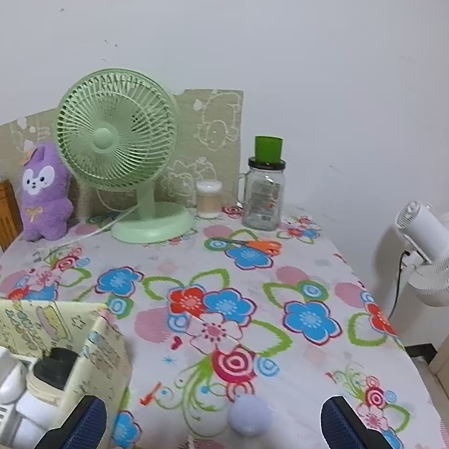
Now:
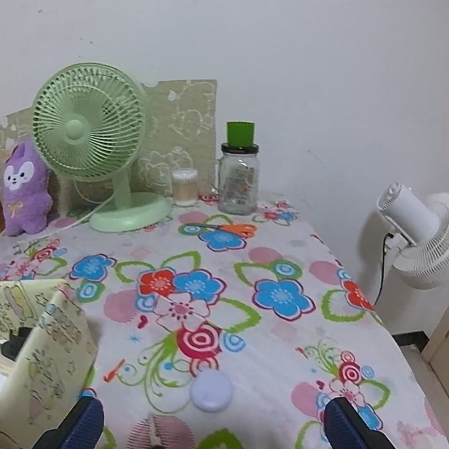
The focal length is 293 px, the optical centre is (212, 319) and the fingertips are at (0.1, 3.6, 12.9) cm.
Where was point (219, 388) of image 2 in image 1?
[256, 413]
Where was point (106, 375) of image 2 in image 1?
[143, 398]
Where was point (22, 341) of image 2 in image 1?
[58, 365]
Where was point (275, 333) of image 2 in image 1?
[306, 357]
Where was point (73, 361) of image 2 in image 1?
[113, 387]
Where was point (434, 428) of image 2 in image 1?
out of view
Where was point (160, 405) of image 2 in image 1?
[198, 429]
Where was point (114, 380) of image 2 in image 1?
[151, 403]
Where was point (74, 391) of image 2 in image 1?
[112, 416]
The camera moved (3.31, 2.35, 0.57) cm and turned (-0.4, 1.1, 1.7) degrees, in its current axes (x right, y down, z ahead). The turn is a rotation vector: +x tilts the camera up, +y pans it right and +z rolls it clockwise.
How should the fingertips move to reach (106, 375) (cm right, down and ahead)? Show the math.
Match in image 1: (143, 398)
Lens distortion: too large to triangulate
Depth ≈ 27.8 cm
Right of the camera ≈ -10.7 cm
Down from the camera ≈ 5.6 cm
From the fingertips = (right, down, depth) − fingertips = (-10.7, 5.6, 27.8) − (0.1, 3.6, 12.9) = (-10.8, 2.0, 14.9) cm
Between the fingers? no
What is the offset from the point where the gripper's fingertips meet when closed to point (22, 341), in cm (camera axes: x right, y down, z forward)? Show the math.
Match in image 1: (58, 365)
Lens distortion: too large to triangulate
Depth ≈ 23.2 cm
Right of the camera ≈ -17.9 cm
Down from the camera ≈ 2.0 cm
From the fingertips = (right, down, depth) − fingertips = (-17.9, 2.0, 23.2) − (0.1, 3.6, 12.9) = (-18.0, -1.6, 10.3) cm
Between the fingers? no
